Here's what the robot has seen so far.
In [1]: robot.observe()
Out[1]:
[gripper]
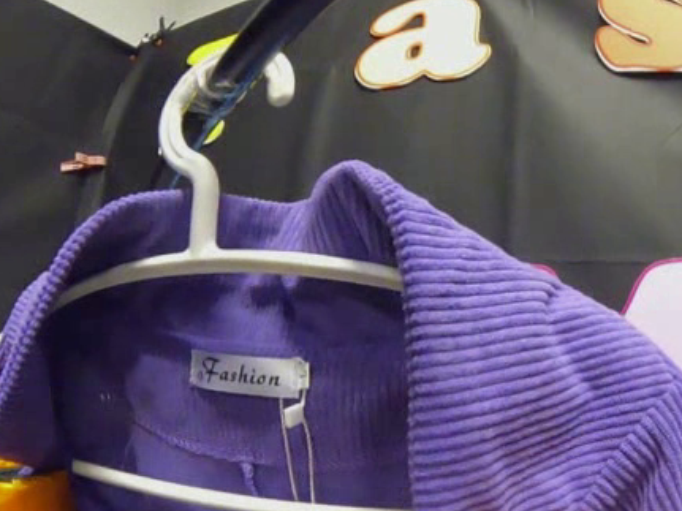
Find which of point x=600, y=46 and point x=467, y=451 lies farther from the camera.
Probably point x=600, y=46.
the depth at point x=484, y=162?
Roughly 68.5 centimeters.
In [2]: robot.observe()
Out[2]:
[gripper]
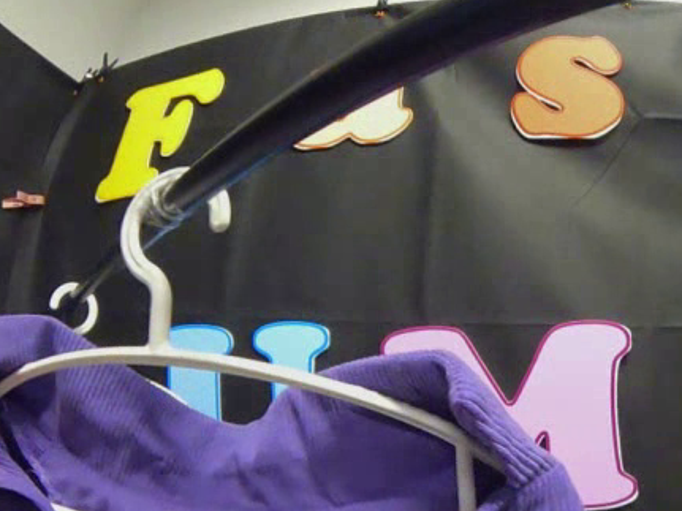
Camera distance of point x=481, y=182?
Roughly 74.8 centimeters.
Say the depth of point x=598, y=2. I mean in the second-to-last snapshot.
Depth: 66.4 centimeters.
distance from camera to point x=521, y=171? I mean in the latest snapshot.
Point x=521, y=171 sits about 73.6 centimeters away.
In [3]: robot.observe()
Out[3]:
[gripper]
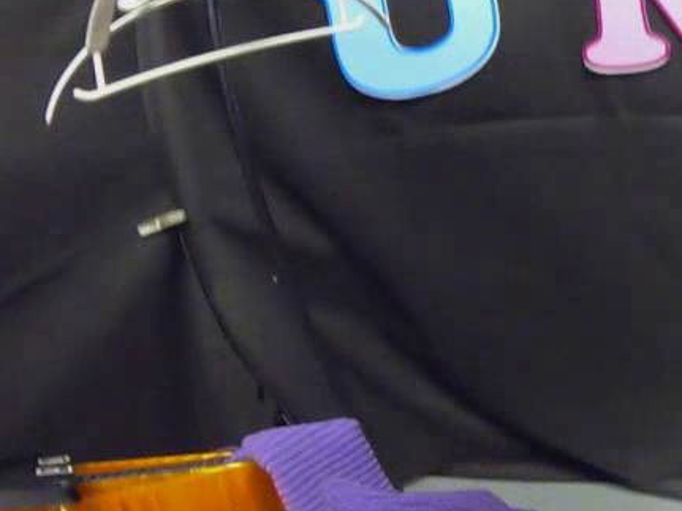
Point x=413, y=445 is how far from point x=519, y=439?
They're about 26.2 centimeters apart.
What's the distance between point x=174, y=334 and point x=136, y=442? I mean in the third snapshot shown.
The distance is about 31.2 centimeters.
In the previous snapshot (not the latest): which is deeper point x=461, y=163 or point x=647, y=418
Point x=461, y=163 sits farther back.
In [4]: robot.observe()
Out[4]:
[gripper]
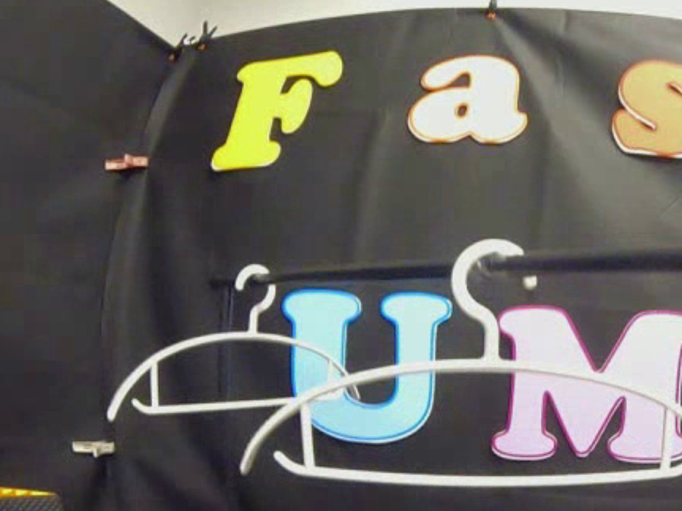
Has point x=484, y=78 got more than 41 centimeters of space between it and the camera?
Yes
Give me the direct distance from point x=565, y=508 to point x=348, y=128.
I get 91.2 centimeters.
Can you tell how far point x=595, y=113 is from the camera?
Roughly 84.5 centimeters.
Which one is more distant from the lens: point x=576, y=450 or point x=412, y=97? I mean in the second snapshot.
I think point x=412, y=97.
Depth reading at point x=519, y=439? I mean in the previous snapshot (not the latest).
94.4 centimeters.
